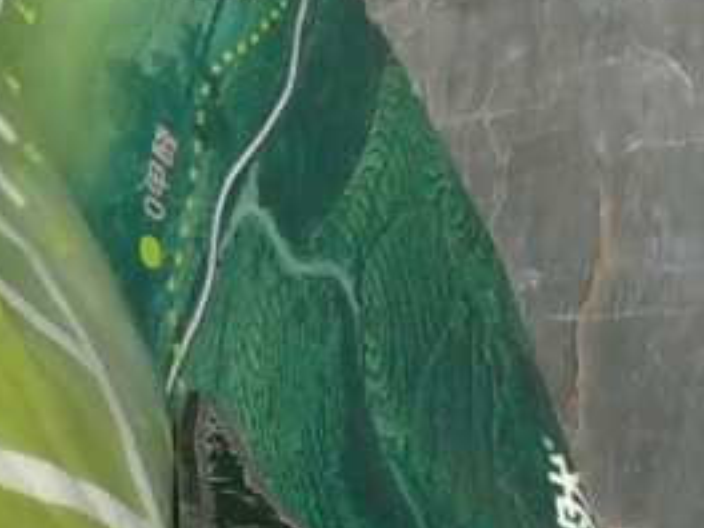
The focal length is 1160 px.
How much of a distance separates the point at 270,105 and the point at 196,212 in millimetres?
30

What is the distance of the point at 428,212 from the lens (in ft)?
0.675

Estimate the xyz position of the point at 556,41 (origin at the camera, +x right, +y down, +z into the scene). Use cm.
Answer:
(5.0, -5.6, 30.0)

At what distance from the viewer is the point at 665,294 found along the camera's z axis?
0.932 ft

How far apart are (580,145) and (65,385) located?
0.730 ft

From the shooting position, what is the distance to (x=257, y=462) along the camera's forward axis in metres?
0.148

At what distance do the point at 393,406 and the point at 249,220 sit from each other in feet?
0.127

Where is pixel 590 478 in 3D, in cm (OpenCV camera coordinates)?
(5.7, 5.2, 28.9)

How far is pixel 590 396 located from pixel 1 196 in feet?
0.699

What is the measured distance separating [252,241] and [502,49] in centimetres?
16.4

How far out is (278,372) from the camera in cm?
15.9

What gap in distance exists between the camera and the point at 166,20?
6.02 inches

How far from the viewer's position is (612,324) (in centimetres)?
29.0

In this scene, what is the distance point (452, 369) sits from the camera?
0.193 meters

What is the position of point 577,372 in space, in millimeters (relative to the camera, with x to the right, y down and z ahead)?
(54, 27, 292)

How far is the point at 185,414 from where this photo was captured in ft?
0.450

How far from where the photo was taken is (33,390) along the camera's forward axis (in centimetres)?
8.6
